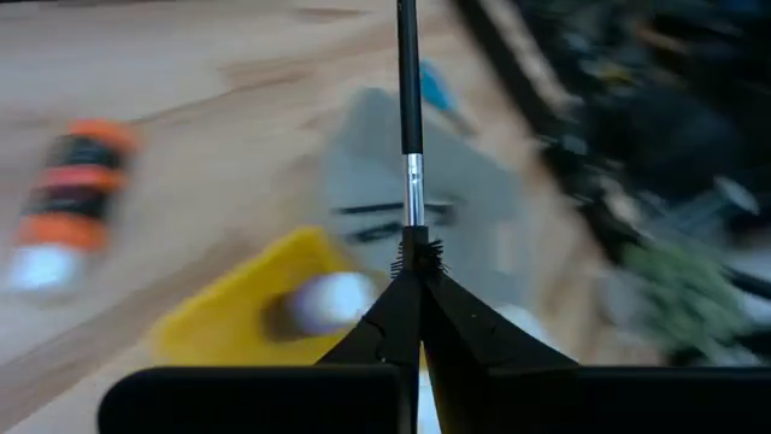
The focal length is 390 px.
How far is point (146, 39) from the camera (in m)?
0.29
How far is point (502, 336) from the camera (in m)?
0.07
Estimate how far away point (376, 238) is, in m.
0.35
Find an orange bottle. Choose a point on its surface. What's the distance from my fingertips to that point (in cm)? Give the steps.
Where the fingertips would meet: pixel (424, 289), depth ≈ 11.0 cm
Orange bottle: pixel (63, 229), depth ≈ 20.1 cm
Forward = object depth - fingertip depth = 20.1 - 11.0 = 9.1 cm
Right of the fingertips ≈ -18.0 cm
Down from the fingertips ≈ -1.5 cm
Total distance = sqrt(forward^2 + right^2 + down^2) = sqrt(9.1^2 + (-18.0)^2 + (-1.5)^2) = 20.2 cm
